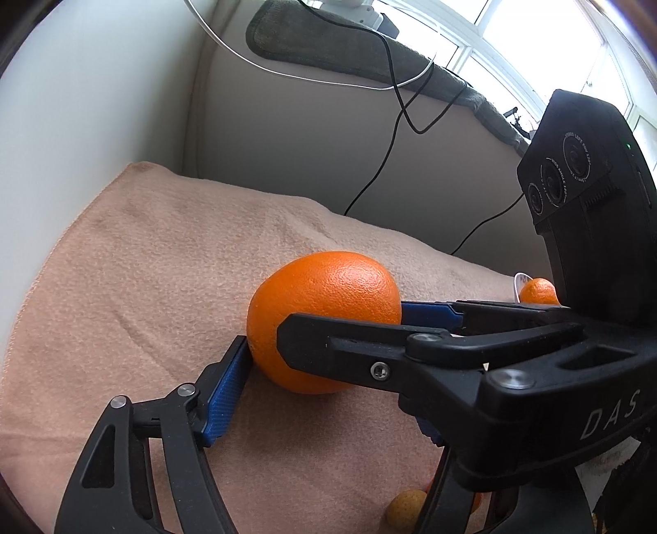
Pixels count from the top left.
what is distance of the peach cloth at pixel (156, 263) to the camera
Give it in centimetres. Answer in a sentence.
The peach cloth at pixel (156, 263) is at a depth of 12.6 centimetres.
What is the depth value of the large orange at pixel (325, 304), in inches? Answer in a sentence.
Seen from the camera, the large orange at pixel (325, 304) lies at a depth of 3.7 inches.
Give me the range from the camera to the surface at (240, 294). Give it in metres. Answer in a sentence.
The distance between the lens and the surface at (240, 294) is 0.138 metres.
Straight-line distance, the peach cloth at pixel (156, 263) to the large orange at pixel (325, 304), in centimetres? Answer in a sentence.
The peach cloth at pixel (156, 263) and the large orange at pixel (325, 304) sit about 10.6 centimetres from each other.
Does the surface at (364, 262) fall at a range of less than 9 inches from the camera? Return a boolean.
true
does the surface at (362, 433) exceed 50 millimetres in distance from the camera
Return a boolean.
true
